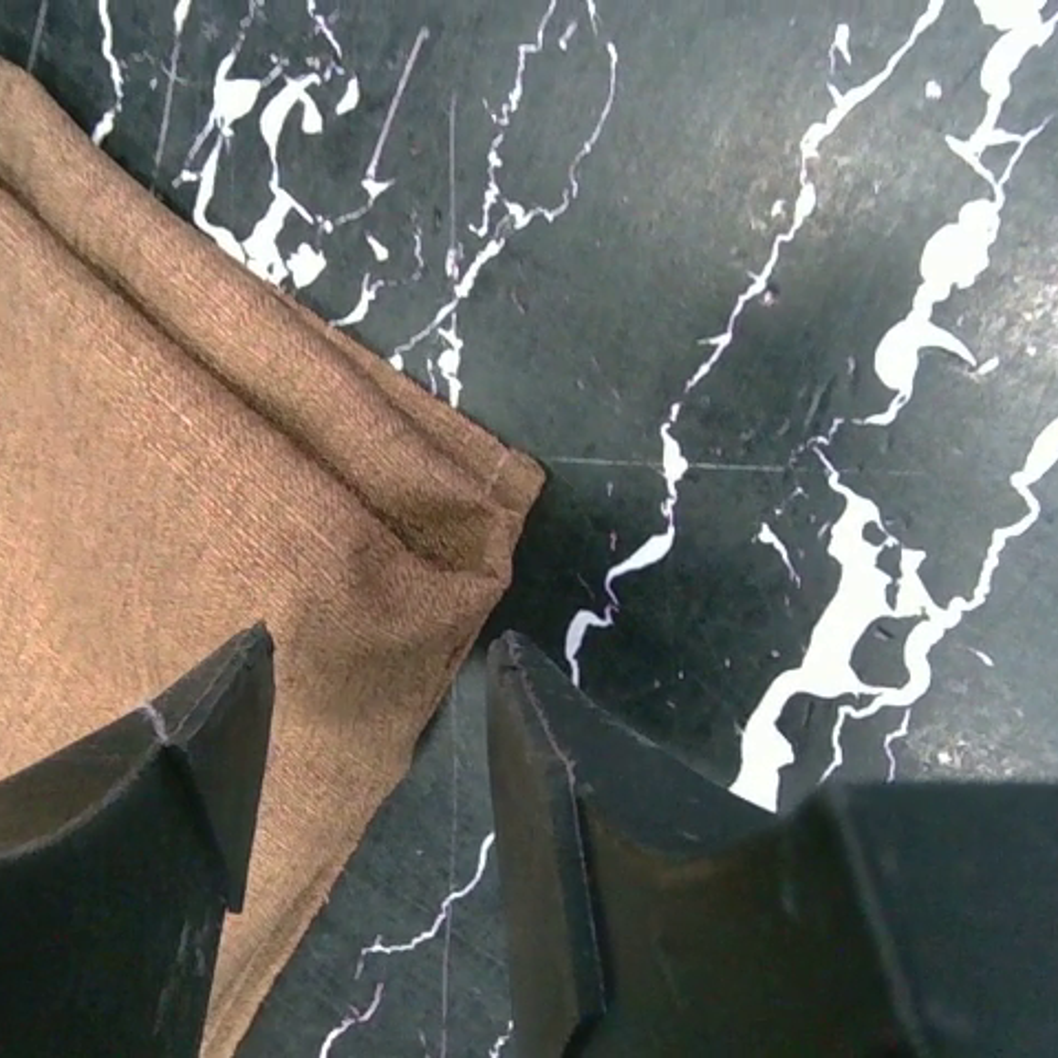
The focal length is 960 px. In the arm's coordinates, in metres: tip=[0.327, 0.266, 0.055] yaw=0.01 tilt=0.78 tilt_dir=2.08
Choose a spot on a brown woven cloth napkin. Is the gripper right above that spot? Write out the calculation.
Brown woven cloth napkin: at (9, 452)
Where the gripper would land: (445, 604)
Gap right in the picture: about -0.103 m
Gap up in the picture: about 0.023 m
Picture right, in the arm's axes = (cos(yaw), sin(yaw)) = (cos(0.01), sin(0.01)) = (1.000, 0.010)
Picture up, in the arm's axes = (-sin(yaw), cos(yaw)) = (-0.010, 1.000)
Move = gap right * picture right + gap up * picture up = -0.103 * (1.000, 0.010) + 0.023 * (-0.010, 1.000) = (-0.103, 0.022) m
Goal = tip + move = (0.327, 0.266) + (-0.103, 0.022) = (0.224, 0.288) m
Length of the move = sqrt((-0.103)^2 + 0.022^2) = 0.105 m
Lined up (within 0.02 m)? 0.105 >= 0.02, so no
